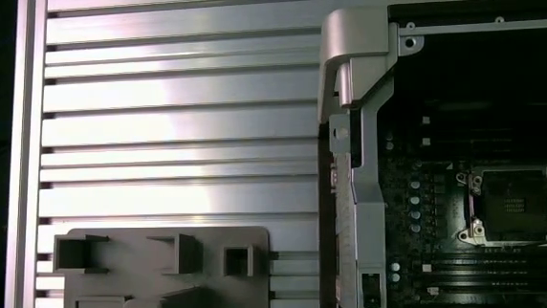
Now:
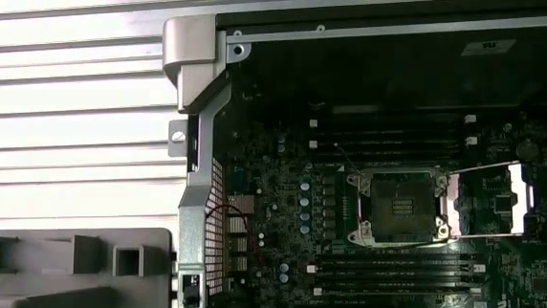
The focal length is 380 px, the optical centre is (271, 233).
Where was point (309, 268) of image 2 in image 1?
[425, 267]
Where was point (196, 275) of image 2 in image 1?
[376, 274]
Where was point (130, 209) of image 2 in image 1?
[226, 207]
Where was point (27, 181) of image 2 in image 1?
[115, 178]
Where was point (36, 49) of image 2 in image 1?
[123, 43]
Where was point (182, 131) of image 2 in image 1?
[344, 126]
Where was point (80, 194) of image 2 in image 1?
[173, 192]
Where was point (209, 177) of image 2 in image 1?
[375, 173]
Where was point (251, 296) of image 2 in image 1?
hidden
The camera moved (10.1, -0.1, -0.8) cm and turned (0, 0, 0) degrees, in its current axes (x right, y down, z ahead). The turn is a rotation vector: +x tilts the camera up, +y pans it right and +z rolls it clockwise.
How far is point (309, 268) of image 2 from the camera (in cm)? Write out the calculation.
Same point in image 1: (425, 267)
Lens distortion: small
Corrected for the turn = (425, 267) rotated by (0, 0, 0) degrees = (425, 267)
Parallax in x = 425 - 309 = 116 px
Pixels from centre = 425 - 271 = 154 px
Depth = (focal length · move right - pixels from centre · move ahead) / parallax = (380 · 10.1 - 154 · (-0.8)) / 116 = (3838 - (-123.2)) / 116 = 3961.2 / 116 = 34.1 cm
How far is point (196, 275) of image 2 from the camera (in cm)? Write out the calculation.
Same point in image 1: (376, 274)
Lens distortion: small
Corrected for the turn = (376, 274) rotated by (0, 0, 0) degrees = (376, 274)
Parallax in x = 376 - 196 = 180 px
Pixels from centre = 376 - 271 = 105 px
Depth = (focal length · move right - pixels from centre · move ahead) / parallax = (380 · 10.1 - 105 · (-0.8)) / 180 = (3838 - (-84)) / 180 = 3922 / 180 = 21.8 cm
